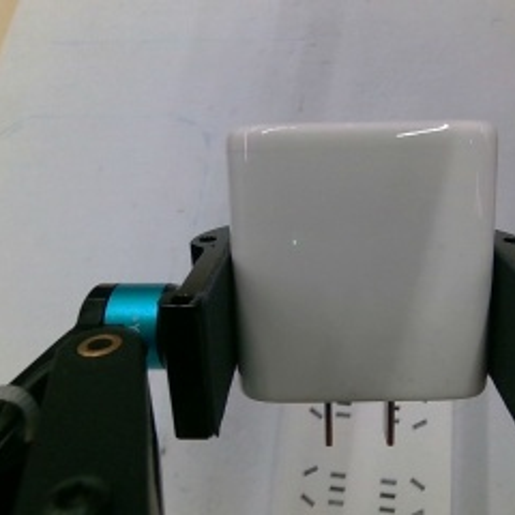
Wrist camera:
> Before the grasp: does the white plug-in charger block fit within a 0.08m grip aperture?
yes
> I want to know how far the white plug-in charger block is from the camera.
0.084m
